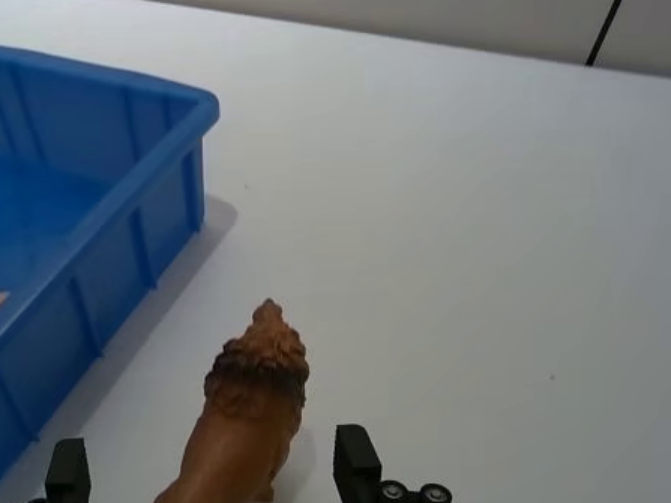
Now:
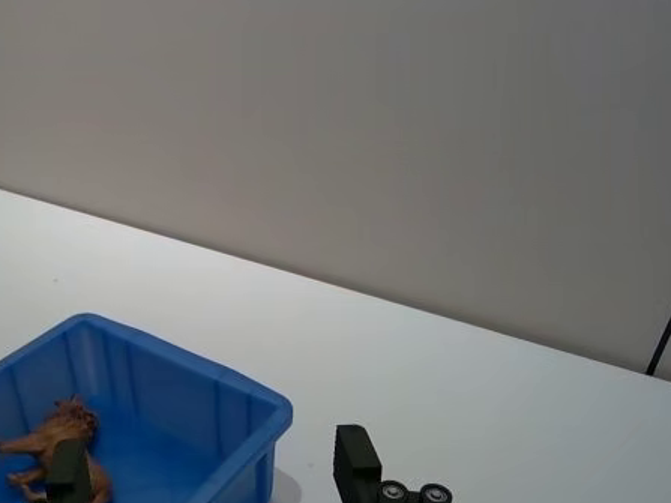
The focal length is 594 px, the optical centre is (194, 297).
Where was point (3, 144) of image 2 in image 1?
out of view
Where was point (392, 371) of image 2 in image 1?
[323, 90]
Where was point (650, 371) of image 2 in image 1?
[591, 60]
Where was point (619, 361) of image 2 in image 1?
[556, 53]
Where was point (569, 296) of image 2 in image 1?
out of view
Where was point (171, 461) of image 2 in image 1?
[88, 201]
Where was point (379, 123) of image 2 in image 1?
out of view
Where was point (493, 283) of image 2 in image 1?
out of view
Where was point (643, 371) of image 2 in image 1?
[583, 62]
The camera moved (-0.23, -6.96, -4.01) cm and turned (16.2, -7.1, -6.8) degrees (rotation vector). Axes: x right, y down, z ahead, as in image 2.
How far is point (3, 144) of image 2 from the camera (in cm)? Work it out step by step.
Match in image 1: out of view, so can't triangulate
Estimated depth ≈ 79.7 cm
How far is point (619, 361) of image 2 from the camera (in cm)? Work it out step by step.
Match in image 1: (556, 53)
Lens distortion: small
Corrected for the turn = (556, 53) rotated by (-16.2, 7.1, 6.8) degrees = (655, 269)
Disparity in y = 269 - 361 = -92 px
Pixels from centre = 269 - 297 = -28 px
Depth = (focal length * move down - pixels from centre * move ahead) / disparity = (594 * (-6.96) - (-28) * (-4.01)) / (-92) = (-4134.24 - 112.28) / (-92) = -4246.52 / (-92) = 46.2 cm
